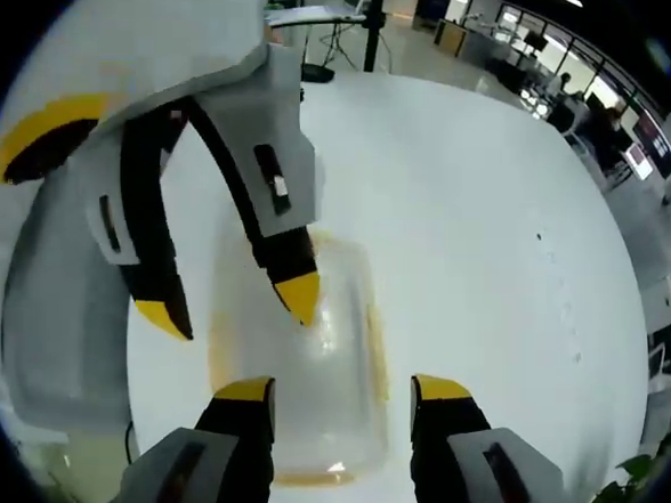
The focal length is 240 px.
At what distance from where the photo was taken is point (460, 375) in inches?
7.88

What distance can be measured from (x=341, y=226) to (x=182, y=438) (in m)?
0.247

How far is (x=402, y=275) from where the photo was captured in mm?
247

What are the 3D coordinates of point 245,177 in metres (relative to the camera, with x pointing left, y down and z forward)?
(0.029, -0.024, 0.071)

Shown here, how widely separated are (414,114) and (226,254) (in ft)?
1.356

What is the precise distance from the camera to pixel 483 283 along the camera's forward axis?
0.248 m

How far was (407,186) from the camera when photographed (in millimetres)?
304

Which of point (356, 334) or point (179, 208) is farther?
point (179, 208)

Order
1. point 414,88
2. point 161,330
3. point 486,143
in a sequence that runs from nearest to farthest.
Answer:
point 161,330
point 486,143
point 414,88

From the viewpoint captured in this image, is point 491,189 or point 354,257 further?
point 491,189

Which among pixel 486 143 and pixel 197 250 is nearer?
pixel 197 250

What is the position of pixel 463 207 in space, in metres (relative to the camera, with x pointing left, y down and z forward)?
(-0.177, -0.064, 0.298)

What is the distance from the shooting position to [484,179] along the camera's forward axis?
13.05 inches

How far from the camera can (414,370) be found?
20.3cm

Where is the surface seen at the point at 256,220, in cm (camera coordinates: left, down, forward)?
(2.8, -1.1, 8.1)

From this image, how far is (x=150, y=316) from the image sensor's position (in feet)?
0.312

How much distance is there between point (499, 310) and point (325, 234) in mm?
225

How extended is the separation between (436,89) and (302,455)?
750 mm

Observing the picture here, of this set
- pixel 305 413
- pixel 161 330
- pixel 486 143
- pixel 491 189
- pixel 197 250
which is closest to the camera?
pixel 305 413

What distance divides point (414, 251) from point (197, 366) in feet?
0.858

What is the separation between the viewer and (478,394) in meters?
0.190

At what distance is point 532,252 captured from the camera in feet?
0.903

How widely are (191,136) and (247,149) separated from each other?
40.9 cm
